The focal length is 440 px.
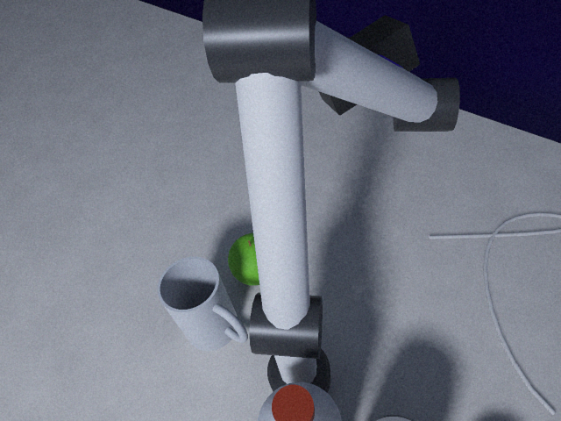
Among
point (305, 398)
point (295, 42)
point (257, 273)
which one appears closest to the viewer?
point (295, 42)

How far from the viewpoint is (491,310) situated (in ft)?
1.75

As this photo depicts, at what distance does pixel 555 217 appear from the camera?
60.7cm

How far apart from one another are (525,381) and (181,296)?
404 millimetres

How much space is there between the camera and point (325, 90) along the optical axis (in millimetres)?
313

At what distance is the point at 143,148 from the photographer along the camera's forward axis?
0.80 metres

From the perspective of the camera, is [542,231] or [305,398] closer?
[305,398]

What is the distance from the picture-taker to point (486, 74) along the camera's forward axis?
79.06 inches

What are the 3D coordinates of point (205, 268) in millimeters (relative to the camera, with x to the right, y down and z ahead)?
(-88, 68, 512)

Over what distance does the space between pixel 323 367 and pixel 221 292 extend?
0.14 metres

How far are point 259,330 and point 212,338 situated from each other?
0.17 meters

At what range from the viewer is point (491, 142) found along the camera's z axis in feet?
2.33

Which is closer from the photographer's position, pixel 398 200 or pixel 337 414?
pixel 337 414

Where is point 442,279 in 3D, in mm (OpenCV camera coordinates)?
(212, 90, 570)

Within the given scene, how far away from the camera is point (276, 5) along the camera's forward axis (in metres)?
0.23

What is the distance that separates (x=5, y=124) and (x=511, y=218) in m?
0.94

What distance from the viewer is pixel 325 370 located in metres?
0.48
